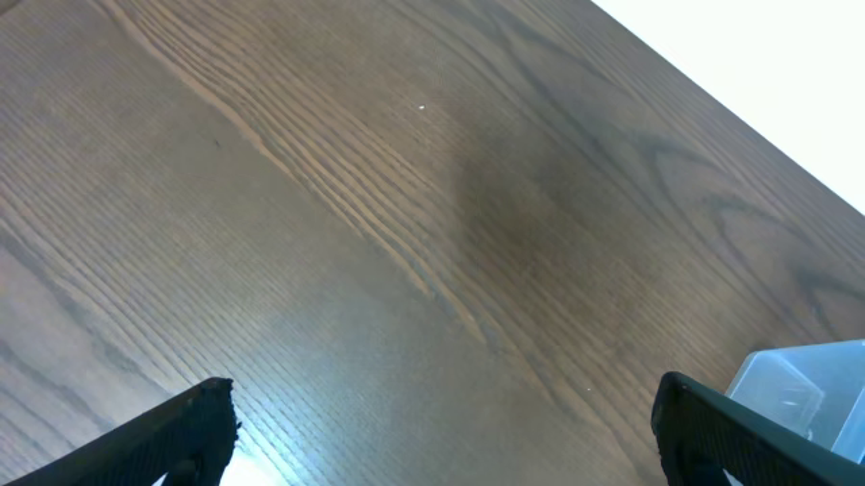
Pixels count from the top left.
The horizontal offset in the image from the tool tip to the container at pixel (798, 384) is 325 millimetres to the right.
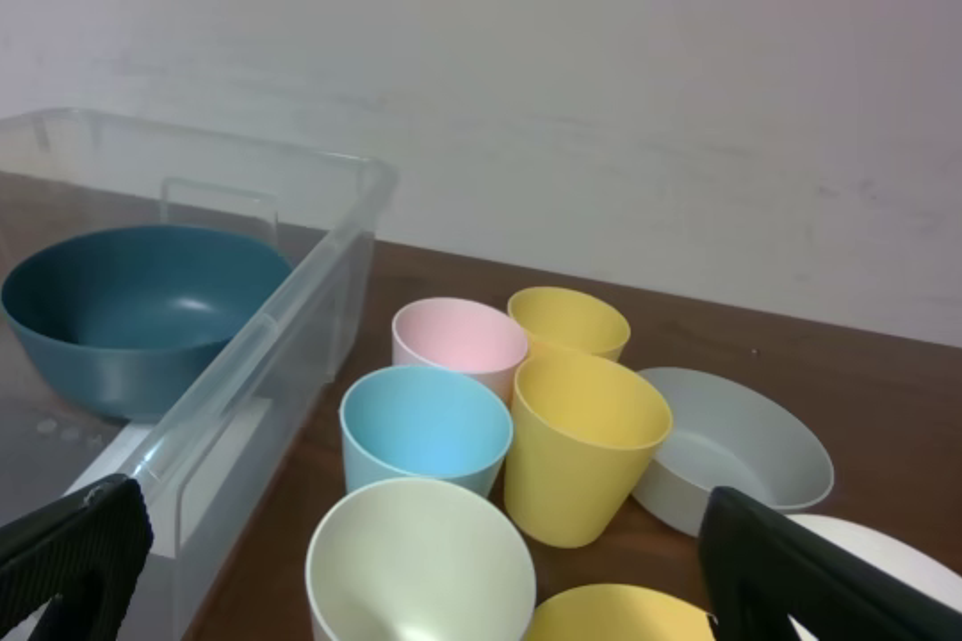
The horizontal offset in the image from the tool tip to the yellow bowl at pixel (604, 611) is 76 millimetres to the right.
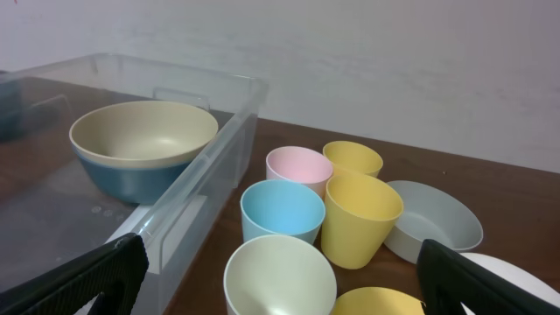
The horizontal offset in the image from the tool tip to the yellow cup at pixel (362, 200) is 95 millimetres to the right.
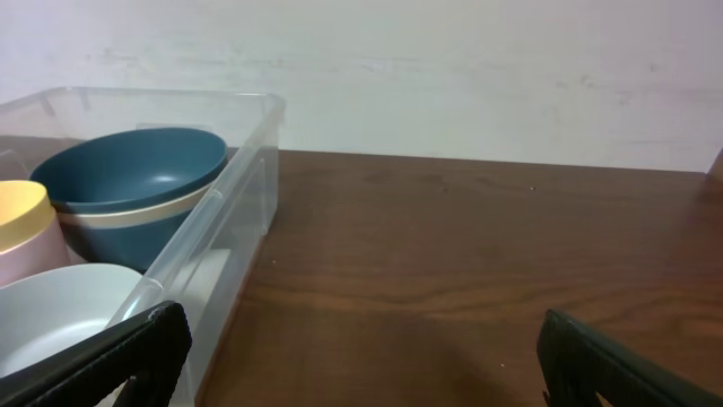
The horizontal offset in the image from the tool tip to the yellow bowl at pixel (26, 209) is 222 millimetres to the left.
